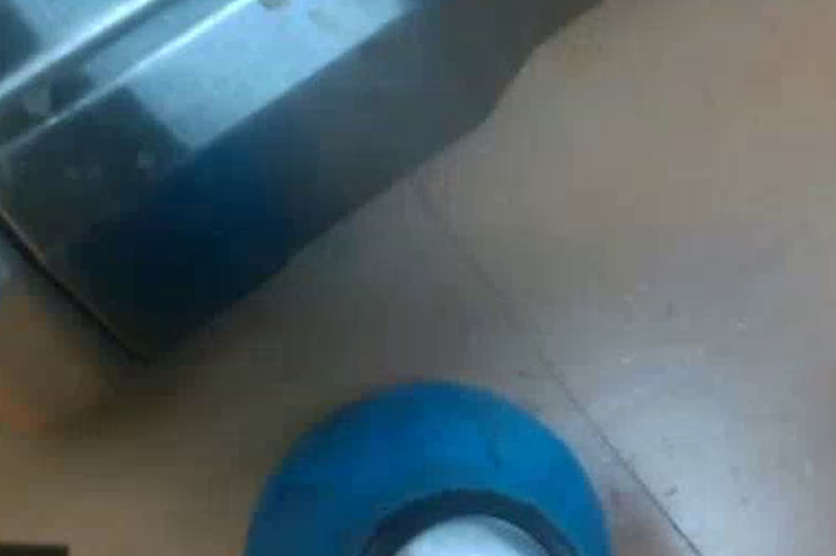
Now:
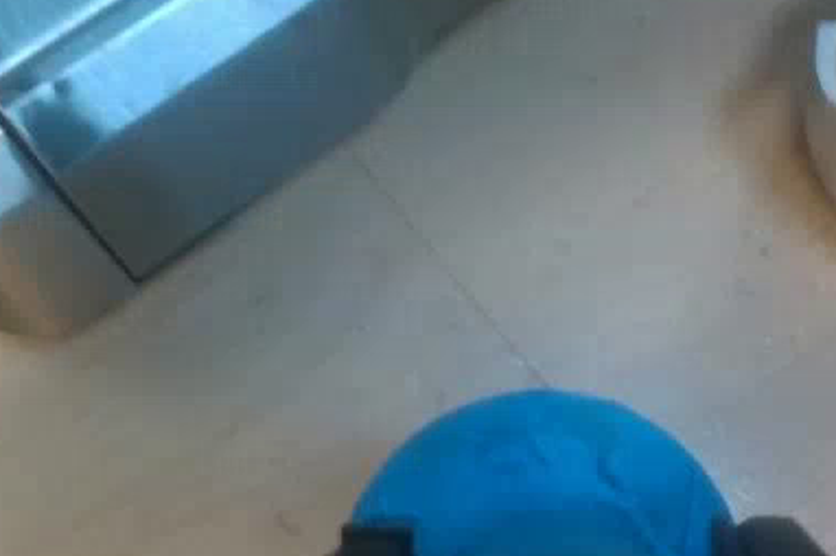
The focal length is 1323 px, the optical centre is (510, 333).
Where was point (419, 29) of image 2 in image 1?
[514, 47]
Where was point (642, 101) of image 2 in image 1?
[773, 132]
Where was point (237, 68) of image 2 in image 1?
[288, 110]
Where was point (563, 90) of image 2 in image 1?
[677, 115]
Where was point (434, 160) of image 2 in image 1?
[515, 199]
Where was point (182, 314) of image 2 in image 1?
[197, 387]
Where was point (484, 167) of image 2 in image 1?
[577, 210]
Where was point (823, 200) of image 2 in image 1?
out of view
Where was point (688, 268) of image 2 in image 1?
[822, 344]
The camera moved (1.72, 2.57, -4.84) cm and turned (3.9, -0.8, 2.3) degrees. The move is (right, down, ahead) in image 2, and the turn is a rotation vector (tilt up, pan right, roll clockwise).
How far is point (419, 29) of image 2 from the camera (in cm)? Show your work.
Same point in image 1: (514, 47)
Lens distortion: small
Without the rotation = (514, 47) rotated by (-3.9, 0.8, -2.3) degrees = (523, 140)
Disparity in y = 140 - 29 = 111 px
Pixels from centre = 140 - 333 = -193 px
Depth = (focal length × move down - pixels from centre × move ahead) / disparity = (1323 × 2.57 - (-193) × (-4.84)) / 111 = (3400.11 - 934.12) / 111 = 2465.99 / 111 = 22.2 cm
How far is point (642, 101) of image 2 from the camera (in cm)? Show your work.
Same point in image 1: (773, 132)
Lens distortion: small
Without the rotation = (773, 132) rotated by (-3.9, 0.8, -2.3) degrees = (784, 212)
Disparity in x = 784 - 642 = 142 px
Pixels from centre = 784 - 510 = 274 px
Depth = (focal length × move right - pixels from centre × move ahead) / disparity = (1323 × 1.72 - 274 × (-4.84)) / 142 = (2275.56 - (-1326.16)) / 142 = 3601.72 / 142 = 25.4 cm
